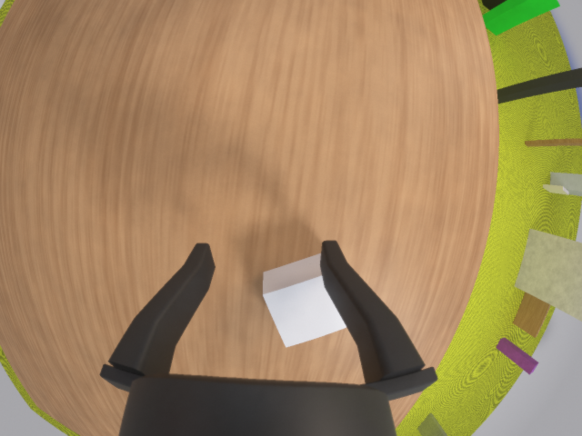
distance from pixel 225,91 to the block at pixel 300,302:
14.6 centimeters
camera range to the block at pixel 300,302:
13.1 centimeters
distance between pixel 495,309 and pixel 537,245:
68.5 centimeters
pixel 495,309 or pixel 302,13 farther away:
Pixel 495,309
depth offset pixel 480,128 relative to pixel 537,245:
-101.1 centimeters
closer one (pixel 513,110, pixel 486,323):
Pixel 513,110
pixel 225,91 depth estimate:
13.9 centimeters
